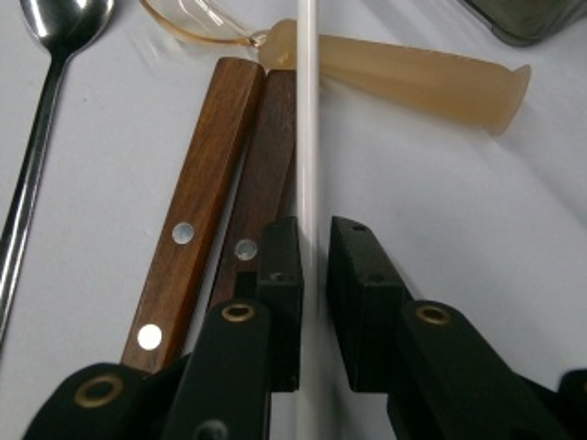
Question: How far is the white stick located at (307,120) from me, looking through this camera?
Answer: About 11.2 centimetres

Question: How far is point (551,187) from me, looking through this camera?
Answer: About 12.2 centimetres

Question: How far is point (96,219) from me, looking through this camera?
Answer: About 11.6 centimetres

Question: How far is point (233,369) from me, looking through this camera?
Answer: About 5.5 centimetres

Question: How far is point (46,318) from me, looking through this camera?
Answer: About 10.5 centimetres

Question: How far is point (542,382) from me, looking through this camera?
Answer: About 10.2 centimetres

